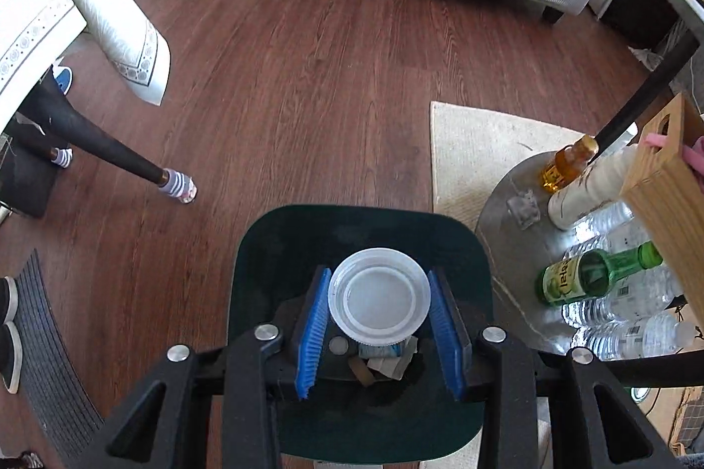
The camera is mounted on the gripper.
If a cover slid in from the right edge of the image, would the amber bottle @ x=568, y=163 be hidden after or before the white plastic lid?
before
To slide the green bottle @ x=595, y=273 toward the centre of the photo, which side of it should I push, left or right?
right
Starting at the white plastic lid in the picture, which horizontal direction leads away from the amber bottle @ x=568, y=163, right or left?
left
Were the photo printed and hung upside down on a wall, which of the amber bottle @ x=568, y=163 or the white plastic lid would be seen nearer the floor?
the amber bottle
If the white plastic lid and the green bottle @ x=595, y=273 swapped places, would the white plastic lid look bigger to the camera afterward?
no
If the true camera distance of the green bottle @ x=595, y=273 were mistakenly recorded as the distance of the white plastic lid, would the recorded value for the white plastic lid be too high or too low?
too high
